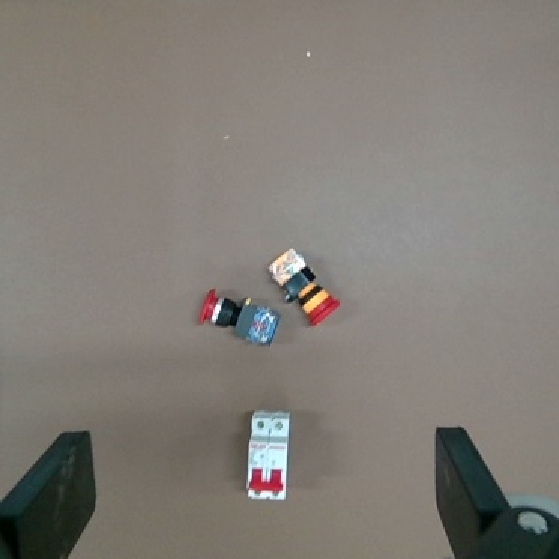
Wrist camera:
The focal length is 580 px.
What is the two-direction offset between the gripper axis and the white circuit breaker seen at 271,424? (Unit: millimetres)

16 millimetres to the left, 176 millimetres down.

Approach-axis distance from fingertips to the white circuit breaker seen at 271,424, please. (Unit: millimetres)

About 382 millimetres.

